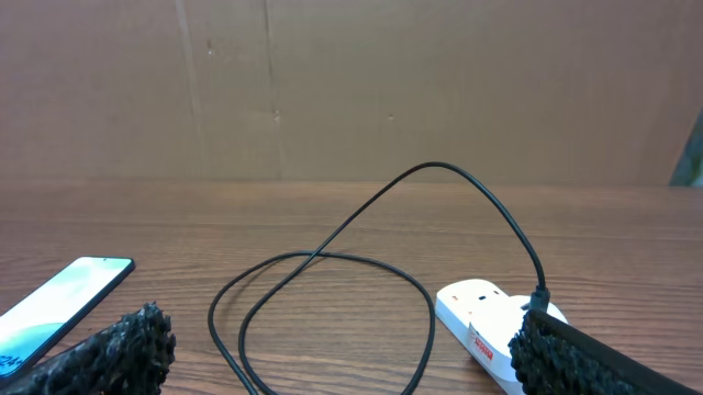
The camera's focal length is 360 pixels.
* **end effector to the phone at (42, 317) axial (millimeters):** 186
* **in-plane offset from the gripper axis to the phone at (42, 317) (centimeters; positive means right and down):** [-29.5, 17.6]
